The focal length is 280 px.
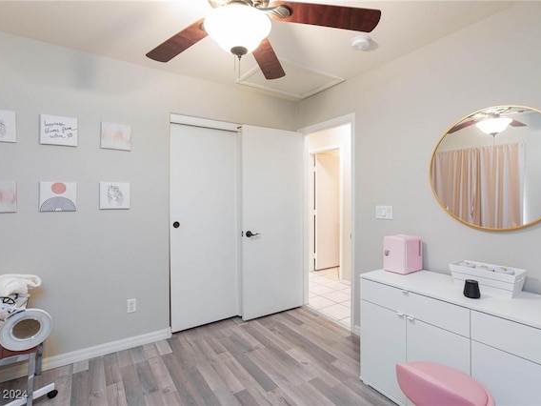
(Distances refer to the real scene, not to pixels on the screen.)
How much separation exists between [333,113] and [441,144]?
1.22 meters

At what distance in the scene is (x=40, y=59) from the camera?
7.29 ft

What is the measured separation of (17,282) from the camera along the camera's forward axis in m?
1.92

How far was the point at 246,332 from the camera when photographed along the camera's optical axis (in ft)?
9.39

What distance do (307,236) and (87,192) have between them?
7.66 feet

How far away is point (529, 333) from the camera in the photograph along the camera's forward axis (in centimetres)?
127

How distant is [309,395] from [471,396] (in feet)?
3.40

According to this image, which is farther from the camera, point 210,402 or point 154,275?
point 154,275

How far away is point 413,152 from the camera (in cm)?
228

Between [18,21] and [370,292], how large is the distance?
10.0 ft

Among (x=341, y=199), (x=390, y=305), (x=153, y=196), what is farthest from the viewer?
(x=341, y=199)

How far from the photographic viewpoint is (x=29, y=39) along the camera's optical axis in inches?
85.9

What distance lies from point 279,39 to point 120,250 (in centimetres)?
217

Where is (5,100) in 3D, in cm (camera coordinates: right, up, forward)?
(-192, 74, 212)

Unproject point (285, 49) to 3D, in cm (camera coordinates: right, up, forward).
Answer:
(12, 121, 223)

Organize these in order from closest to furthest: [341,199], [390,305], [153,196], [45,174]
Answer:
[390,305], [45,174], [153,196], [341,199]

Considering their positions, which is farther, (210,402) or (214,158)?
(214,158)

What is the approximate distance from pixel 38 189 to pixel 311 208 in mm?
3674

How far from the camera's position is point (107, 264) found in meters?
2.48

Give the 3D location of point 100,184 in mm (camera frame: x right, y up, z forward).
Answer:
(-1427, 156, 2433)

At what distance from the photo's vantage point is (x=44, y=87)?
2237 millimetres

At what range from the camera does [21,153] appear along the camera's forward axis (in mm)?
2165

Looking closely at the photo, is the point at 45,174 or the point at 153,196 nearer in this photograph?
the point at 45,174
